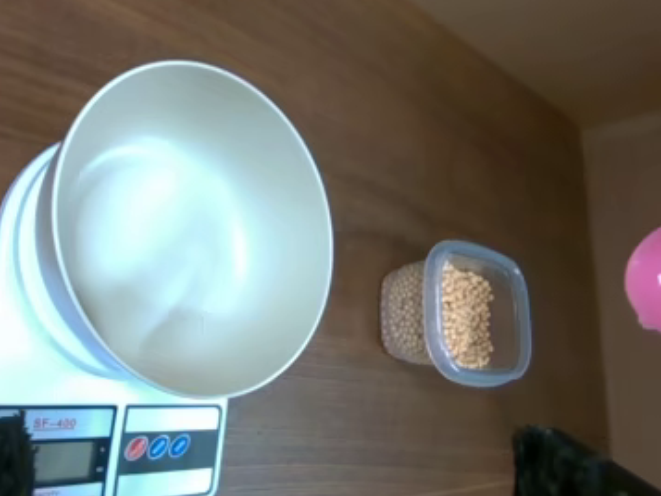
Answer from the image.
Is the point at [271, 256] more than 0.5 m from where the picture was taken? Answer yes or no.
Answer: no
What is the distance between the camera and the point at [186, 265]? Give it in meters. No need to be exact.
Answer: roughly 0.35 m
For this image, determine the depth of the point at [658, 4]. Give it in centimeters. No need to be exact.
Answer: roughly 67 cm
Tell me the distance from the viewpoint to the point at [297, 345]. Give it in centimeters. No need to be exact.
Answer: roughly 32 cm
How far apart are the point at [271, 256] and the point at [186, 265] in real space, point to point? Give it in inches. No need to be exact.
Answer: roughly 2 in
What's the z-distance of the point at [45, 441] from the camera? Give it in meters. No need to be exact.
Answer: roughly 0.30 m
